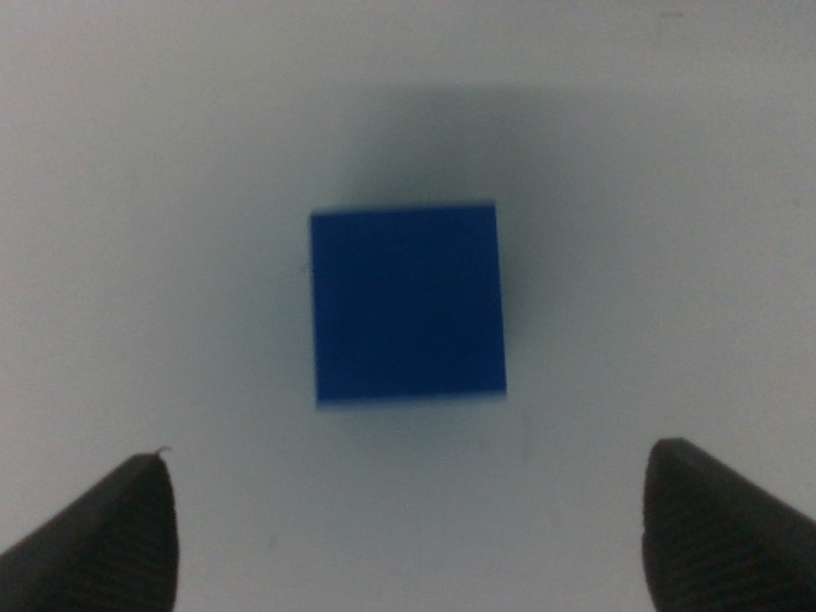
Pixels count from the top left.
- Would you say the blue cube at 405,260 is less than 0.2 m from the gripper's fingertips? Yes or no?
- Yes
